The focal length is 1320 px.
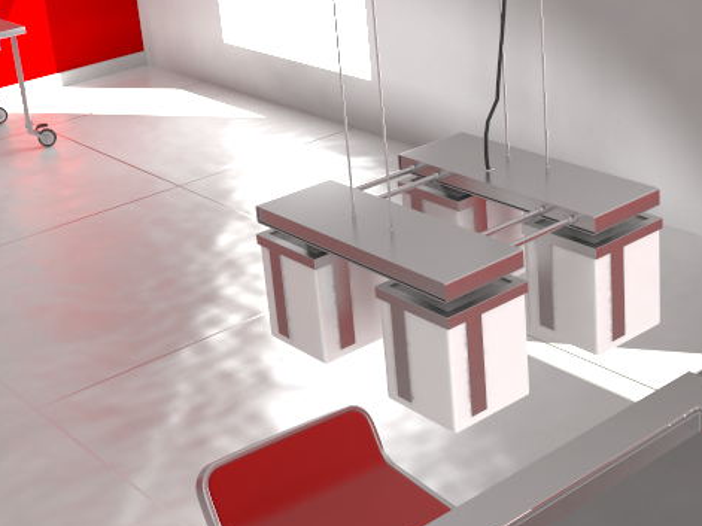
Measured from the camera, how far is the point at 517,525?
2.08m

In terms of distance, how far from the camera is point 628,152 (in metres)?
5.61

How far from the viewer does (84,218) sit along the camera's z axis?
20.5ft

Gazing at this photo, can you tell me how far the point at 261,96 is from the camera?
7.76 meters

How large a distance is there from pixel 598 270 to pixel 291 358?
11.5 ft

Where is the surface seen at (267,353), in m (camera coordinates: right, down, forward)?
(-0.30, 0.33, 4.84)

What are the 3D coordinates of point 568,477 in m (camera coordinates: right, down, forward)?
(0.36, 0.35, 2.18)

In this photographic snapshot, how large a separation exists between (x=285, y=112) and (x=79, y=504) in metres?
3.81

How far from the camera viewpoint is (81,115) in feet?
25.6

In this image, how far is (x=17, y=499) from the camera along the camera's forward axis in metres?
4.12

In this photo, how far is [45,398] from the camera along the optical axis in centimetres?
469

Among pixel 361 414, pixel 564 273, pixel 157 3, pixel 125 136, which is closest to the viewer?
pixel 564 273

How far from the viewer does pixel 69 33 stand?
835 cm

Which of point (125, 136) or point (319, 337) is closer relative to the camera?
point (319, 337)

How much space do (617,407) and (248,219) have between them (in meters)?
2.31

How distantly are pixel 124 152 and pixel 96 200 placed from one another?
696 mm

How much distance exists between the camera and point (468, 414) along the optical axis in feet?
4.12

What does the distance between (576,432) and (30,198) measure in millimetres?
3415

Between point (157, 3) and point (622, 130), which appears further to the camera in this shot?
point (157, 3)

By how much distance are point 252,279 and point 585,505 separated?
3.44 m

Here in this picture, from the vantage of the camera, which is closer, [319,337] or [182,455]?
[319,337]

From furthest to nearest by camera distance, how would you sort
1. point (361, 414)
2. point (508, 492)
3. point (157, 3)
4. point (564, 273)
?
point (157, 3), point (361, 414), point (508, 492), point (564, 273)

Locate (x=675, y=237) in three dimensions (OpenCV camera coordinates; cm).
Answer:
(134, -10, 544)
